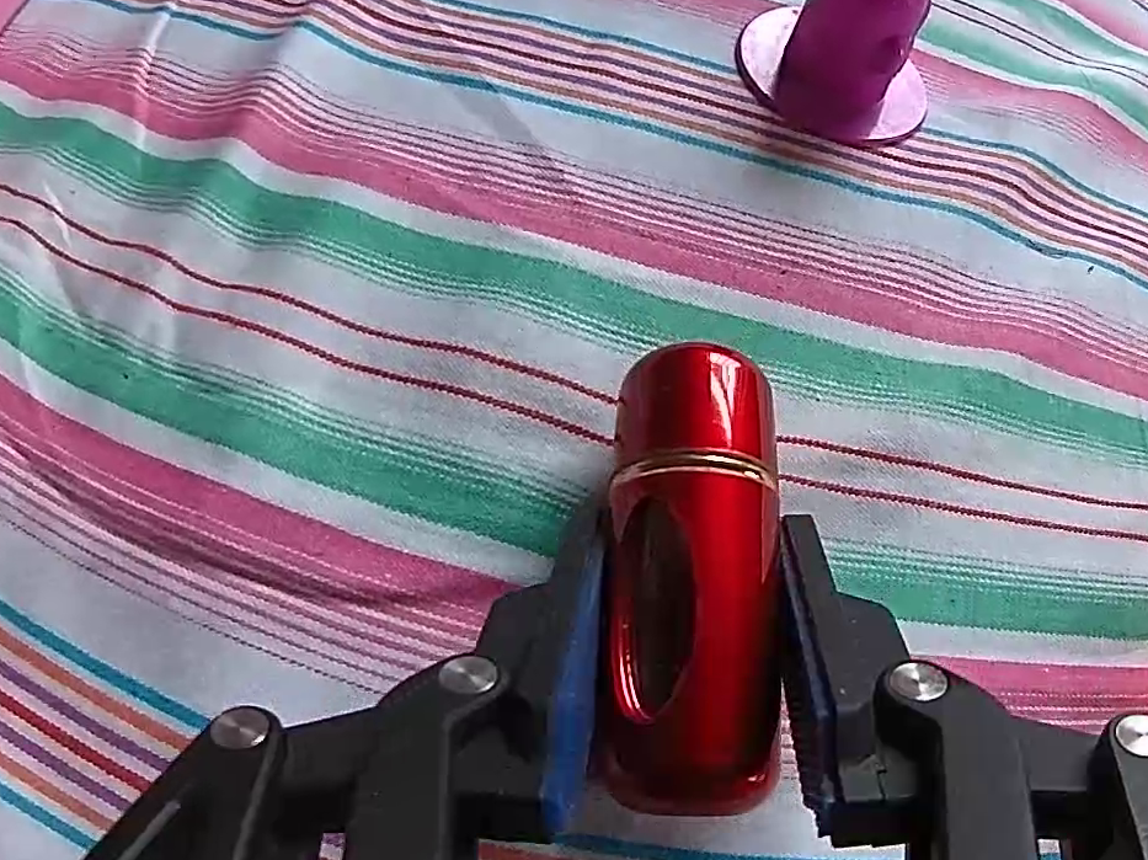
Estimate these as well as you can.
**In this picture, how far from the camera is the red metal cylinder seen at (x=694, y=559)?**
Roughly 101mm.

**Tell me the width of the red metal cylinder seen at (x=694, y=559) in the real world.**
Roughly 25mm.

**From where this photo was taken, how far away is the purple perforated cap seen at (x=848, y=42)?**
Roughly 180mm.

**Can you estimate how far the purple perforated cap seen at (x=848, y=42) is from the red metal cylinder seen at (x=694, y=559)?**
Roughly 138mm.

